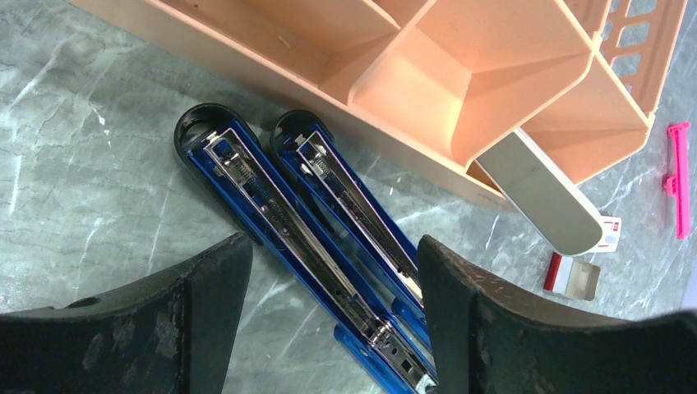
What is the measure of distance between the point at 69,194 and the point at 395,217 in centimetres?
16.1

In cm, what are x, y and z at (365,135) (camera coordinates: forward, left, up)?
(17.3, -0.9, 3.1)

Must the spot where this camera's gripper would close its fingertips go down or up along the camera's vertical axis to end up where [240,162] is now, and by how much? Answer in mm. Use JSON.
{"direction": "up", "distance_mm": 33}

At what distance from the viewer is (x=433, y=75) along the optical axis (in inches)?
7.32

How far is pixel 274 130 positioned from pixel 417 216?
0.373 ft

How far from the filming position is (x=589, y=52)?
0.490ft

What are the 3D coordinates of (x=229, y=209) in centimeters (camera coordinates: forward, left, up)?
(15.7, 5.2, -0.5)

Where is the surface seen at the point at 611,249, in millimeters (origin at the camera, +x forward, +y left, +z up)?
(384, -289, -55)

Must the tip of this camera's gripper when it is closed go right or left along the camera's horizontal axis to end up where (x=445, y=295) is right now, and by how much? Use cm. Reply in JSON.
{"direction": "right", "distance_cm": 3.5}

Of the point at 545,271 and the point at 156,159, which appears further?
the point at 545,271

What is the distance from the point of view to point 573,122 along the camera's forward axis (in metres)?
0.216

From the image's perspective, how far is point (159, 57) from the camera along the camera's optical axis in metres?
0.140

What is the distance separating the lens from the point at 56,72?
0.124m

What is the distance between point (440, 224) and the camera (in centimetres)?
24.3

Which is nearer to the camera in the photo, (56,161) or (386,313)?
(56,161)

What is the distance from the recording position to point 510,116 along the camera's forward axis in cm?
17.3

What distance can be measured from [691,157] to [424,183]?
1.867ft

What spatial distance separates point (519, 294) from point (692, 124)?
64.4 cm

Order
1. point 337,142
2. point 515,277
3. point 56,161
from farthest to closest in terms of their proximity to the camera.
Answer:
point 515,277 → point 337,142 → point 56,161

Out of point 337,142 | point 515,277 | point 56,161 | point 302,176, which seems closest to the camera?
point 56,161

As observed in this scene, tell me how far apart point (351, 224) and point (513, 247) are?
182 mm

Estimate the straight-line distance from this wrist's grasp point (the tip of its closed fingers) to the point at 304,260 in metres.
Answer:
0.027

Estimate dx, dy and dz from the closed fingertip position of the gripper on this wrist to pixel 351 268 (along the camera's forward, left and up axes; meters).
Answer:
(0.032, -0.008, -0.018)

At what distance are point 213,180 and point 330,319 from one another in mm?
106

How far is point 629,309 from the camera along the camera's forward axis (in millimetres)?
470

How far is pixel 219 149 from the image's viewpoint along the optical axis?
0.142 metres

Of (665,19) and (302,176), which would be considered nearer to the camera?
(302,176)
